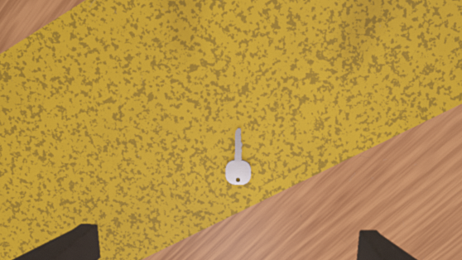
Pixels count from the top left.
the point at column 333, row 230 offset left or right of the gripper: 3.2 in right
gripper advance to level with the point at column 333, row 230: 4.7 in
